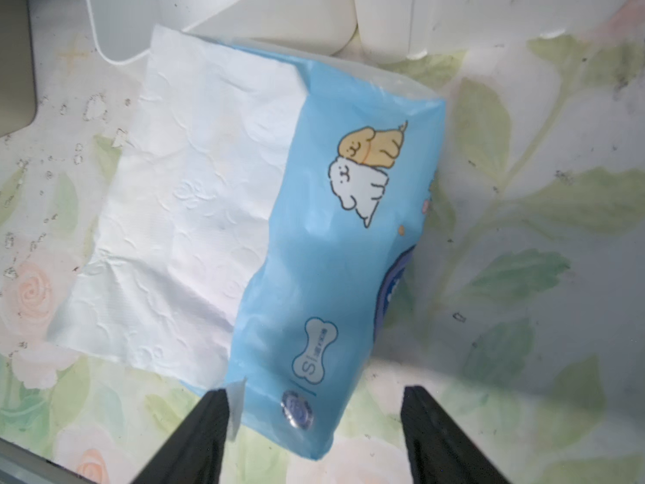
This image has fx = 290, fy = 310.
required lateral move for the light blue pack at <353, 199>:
Right.
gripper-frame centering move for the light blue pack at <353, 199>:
Right 1.6cm; up 5.1cm.
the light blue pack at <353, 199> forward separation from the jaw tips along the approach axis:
3.7cm.
